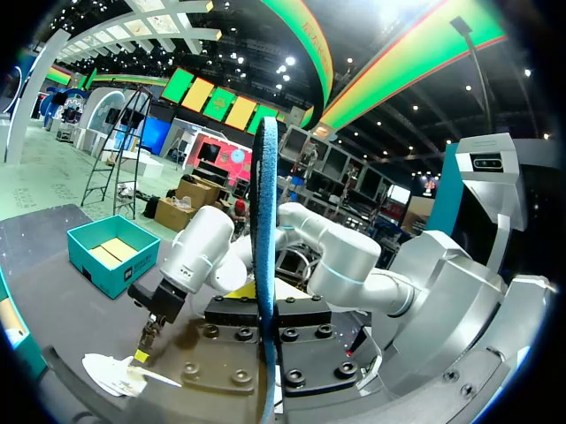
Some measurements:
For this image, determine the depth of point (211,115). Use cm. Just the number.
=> 655.2
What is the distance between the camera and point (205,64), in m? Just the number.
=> 5.296
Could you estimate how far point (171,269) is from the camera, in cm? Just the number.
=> 31.0
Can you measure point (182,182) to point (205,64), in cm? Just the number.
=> 596.8
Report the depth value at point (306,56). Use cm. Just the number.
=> 342.9
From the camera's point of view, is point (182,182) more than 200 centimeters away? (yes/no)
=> yes
